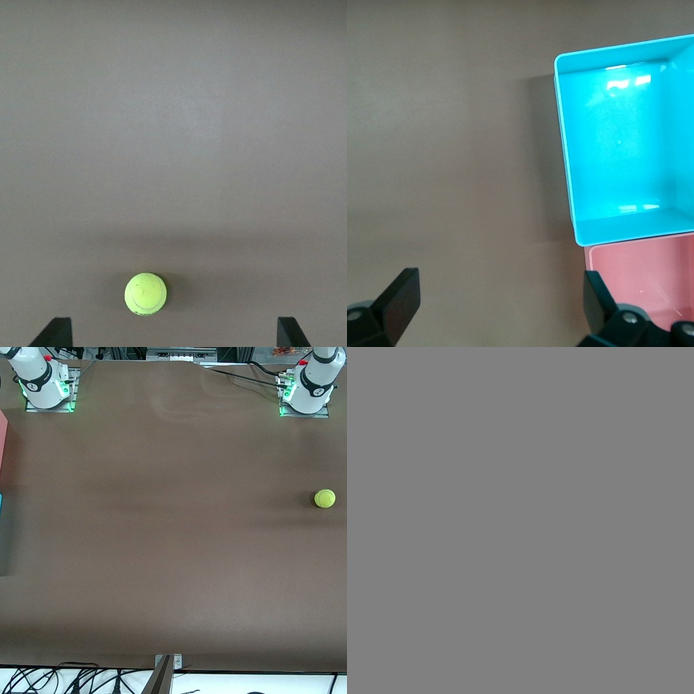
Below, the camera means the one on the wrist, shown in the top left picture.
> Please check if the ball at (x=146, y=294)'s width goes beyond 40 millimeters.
yes
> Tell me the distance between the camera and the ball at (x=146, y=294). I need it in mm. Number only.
531
